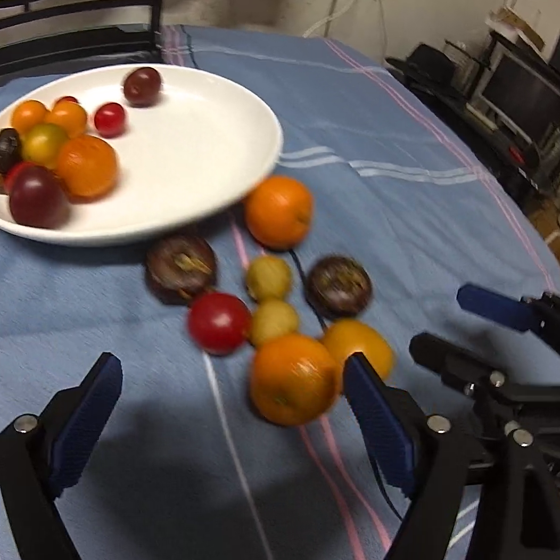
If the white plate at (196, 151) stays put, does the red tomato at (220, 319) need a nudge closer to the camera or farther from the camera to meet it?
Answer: farther
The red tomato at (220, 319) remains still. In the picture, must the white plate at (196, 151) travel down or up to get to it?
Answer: down
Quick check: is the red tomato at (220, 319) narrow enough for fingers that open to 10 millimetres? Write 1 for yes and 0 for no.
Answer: 0
